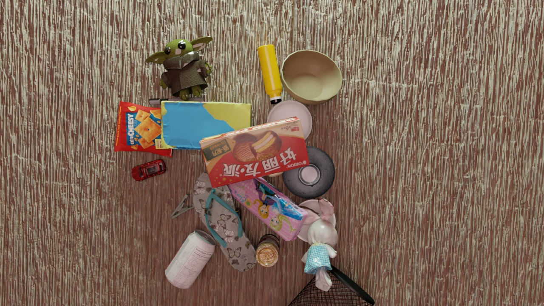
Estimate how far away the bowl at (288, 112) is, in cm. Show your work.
Edge pixels: (270, 110), (311, 129)
Actual size across the view ≈ 11.4 cm
Apparent size = √((311 - 270)² + (129 - 110)²) = 45 px
Focal length ≈ 390 px
Distance = focal length × actual size / apparent size = 390 × 11.4 / 45 = 98.8 cm
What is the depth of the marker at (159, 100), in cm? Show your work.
Edge pixels: (148, 102), (203, 98)
Actual size across the view ≈ 14.3 cm
Apparent size = √((203 - 148)² + (102 - 98)²) = 55 px
Distance = focal length × actual size / apparent size = 390 × 14.3 / 55 = 101.4 cm
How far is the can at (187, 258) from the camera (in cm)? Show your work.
Edge pixels: (207, 233), (173, 285)
Actual size across the view ≈ 15.8 cm
Apparent size = √((207 - 173)² + (285 - 233)²) = 62 px
Distance = focal length × actual size / apparent size = 390 × 15.8 / 62 = 99.4 cm
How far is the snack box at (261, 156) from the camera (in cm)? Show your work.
Edge pixels: (204, 163), (305, 140)
Actual size across the view ≈ 24.0 cm
Apparent size = √((305 - 204)² + (163 - 140)²) = 104 px
Distance = focal length × actual size / apparent size = 390 × 24.0 / 104 = 90.0 cm
